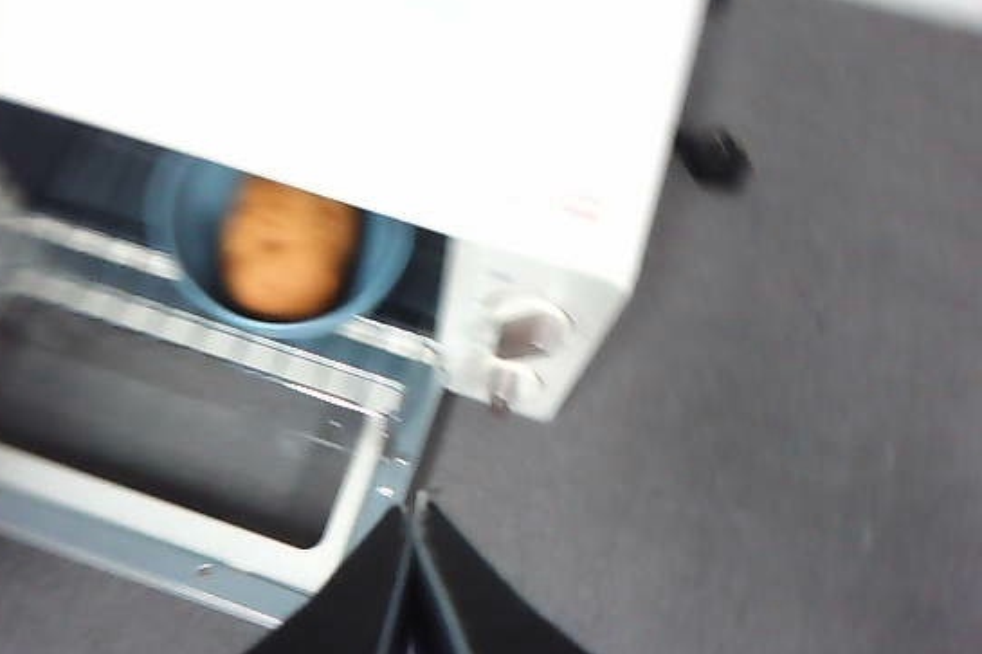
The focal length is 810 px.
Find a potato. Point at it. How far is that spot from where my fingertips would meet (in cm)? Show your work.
Where the fingertips would meet: at (419, 523), depth: about 13.4 cm
Potato: at (283, 247), depth: about 38.6 cm
Ahead = object depth - fingertip depth = 38.6 - 13.4 = 25.2 cm
Right of the fingertips: about -6.5 cm
Down from the fingertips: about -8.3 cm
Distance = sqrt(ahead^2 + right^2 + down^2) = sqrt(25.2^2 + (-6.5)^2 + (-8.3)^2) = 27.3 cm
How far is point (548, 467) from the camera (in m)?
0.493
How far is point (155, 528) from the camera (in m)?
0.427
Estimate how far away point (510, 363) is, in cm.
40.7
